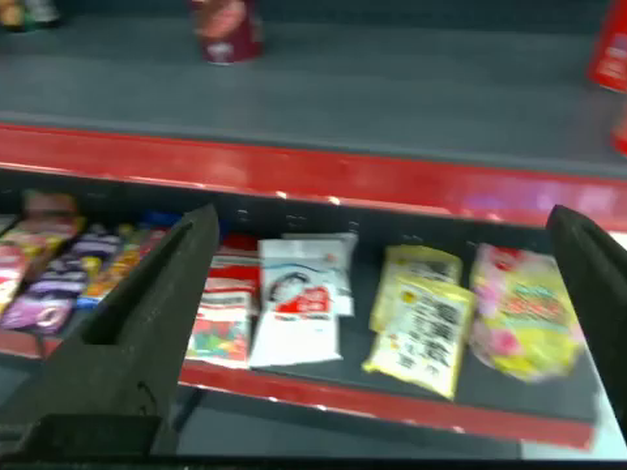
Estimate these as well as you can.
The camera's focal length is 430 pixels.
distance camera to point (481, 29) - 53 centimetres
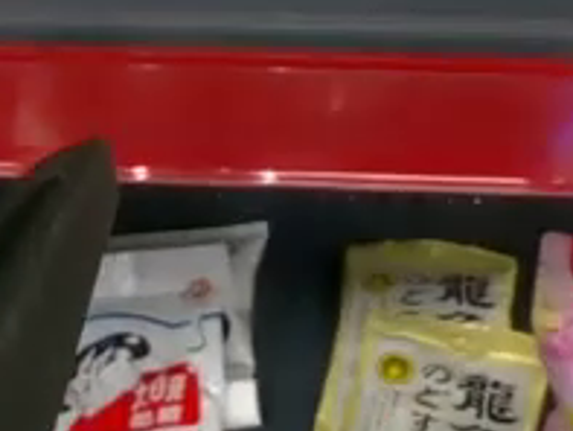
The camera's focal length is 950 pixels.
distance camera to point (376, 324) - 69 centimetres
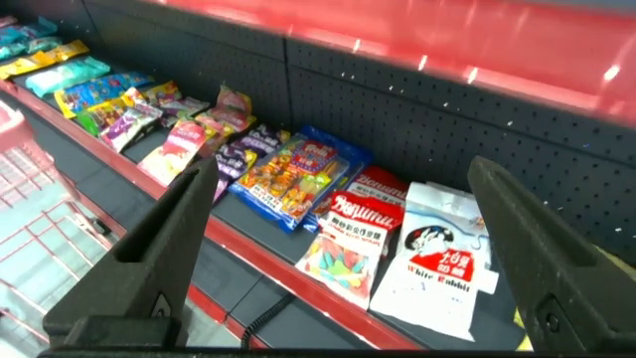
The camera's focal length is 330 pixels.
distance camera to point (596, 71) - 15 centimetres
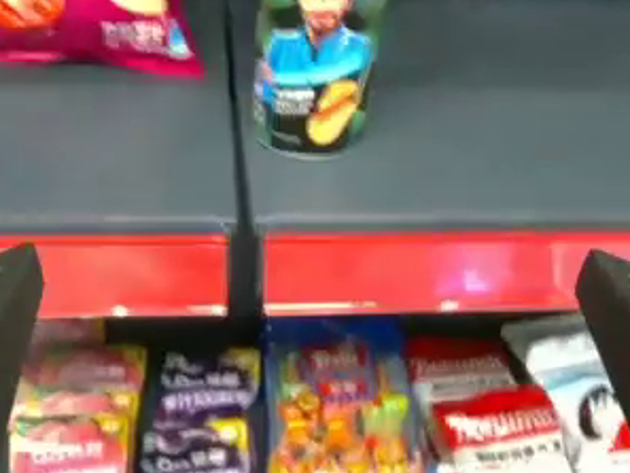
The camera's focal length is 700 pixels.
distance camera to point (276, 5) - 35 centimetres
